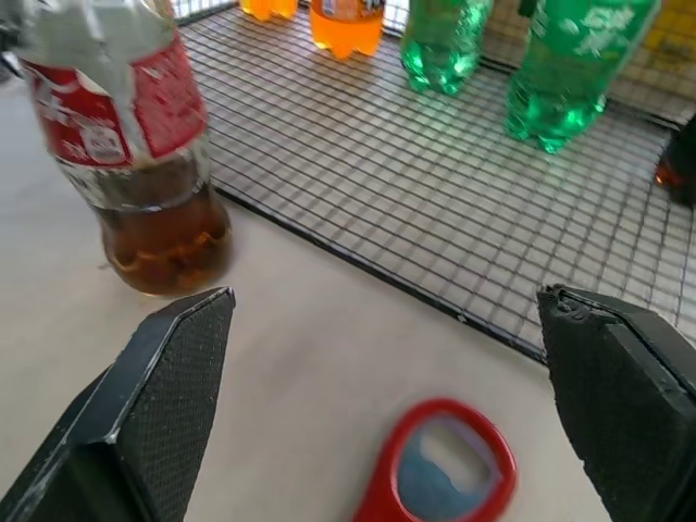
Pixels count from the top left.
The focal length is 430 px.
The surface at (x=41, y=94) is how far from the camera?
5.2 inches

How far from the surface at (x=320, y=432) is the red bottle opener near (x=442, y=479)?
1.9 inches

